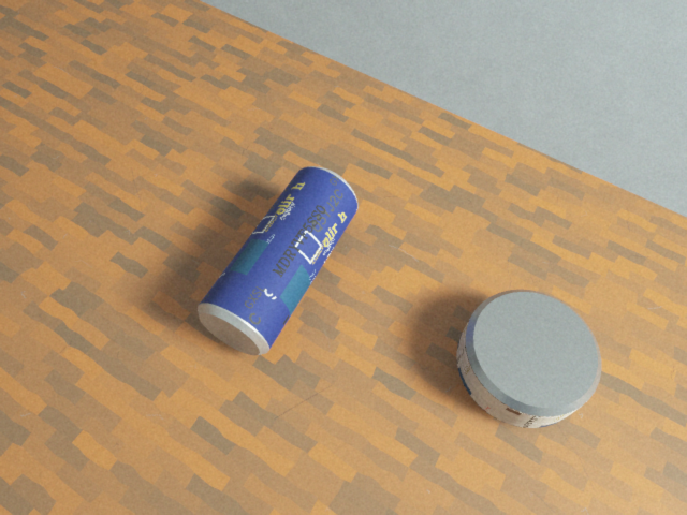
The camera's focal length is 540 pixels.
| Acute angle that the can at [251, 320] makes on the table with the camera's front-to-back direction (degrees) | 24 degrees |
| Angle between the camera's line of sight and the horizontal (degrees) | 58 degrees |
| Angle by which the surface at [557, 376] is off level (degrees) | 0 degrees |
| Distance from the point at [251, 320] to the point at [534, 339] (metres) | 0.176 metres |
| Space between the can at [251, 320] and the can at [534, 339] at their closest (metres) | 0.105 metres |
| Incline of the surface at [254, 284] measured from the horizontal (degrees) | 11 degrees |
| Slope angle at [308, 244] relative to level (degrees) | 41 degrees |
